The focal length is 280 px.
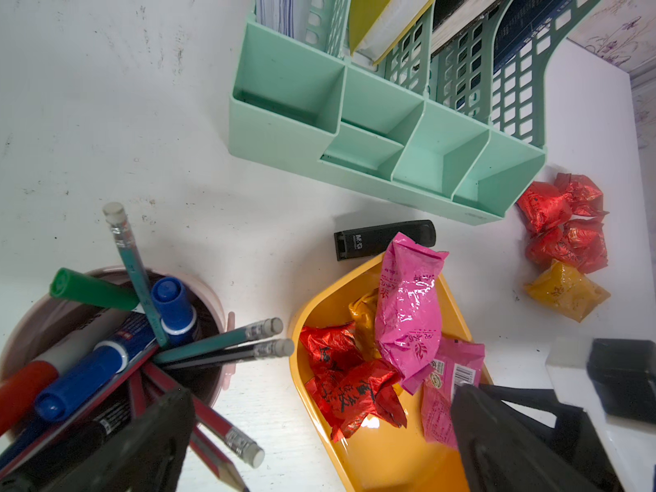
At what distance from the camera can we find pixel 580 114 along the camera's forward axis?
0.498m

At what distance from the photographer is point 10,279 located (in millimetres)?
210

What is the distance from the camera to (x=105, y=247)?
234mm

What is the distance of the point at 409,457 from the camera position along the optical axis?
0.993ft

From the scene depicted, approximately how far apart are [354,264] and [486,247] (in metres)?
0.204

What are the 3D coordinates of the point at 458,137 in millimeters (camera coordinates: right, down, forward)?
(142, -111, 300)

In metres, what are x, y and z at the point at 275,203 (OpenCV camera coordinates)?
(-0.055, -0.041, 0.287)

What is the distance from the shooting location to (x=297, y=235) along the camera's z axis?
29.2 cm

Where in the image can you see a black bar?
(383, 239)

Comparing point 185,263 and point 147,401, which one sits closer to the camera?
point 147,401

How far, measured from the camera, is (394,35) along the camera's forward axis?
0.295 meters

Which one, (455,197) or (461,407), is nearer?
(461,407)

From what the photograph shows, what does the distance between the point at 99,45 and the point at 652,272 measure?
884mm

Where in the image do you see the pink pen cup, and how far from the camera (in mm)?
[24, 325], 125 mm

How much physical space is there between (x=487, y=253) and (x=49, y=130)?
1.607 feet

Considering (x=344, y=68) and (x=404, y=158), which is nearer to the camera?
(x=344, y=68)

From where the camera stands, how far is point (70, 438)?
12.0cm

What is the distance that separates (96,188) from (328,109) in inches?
8.43

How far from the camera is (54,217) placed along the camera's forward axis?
0.733ft
